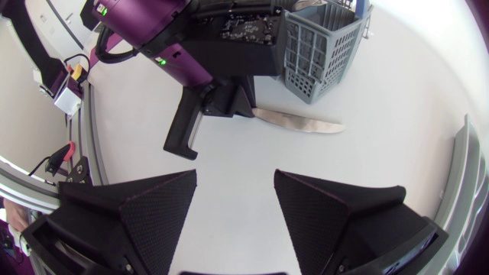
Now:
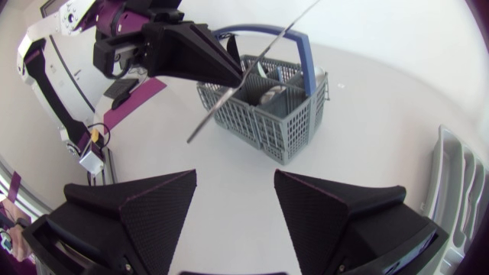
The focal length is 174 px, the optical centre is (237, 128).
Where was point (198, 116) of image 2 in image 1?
hidden
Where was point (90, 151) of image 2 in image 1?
[66, 88]
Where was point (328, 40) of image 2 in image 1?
out of view
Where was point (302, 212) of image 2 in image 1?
on the gripper
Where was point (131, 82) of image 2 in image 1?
hidden
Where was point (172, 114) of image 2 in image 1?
hidden
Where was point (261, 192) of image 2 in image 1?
[279, 135]
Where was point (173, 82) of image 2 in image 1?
hidden
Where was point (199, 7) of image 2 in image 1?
out of view
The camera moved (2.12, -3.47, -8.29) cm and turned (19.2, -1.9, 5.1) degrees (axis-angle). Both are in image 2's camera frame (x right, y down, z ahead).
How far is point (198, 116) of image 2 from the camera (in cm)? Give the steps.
In image 1: hidden, so can't triangulate
Depth: about 46.7 cm
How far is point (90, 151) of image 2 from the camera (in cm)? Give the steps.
In image 1: (66, 88)
Lens distortion: too large to triangulate
Depth: about 33.6 cm
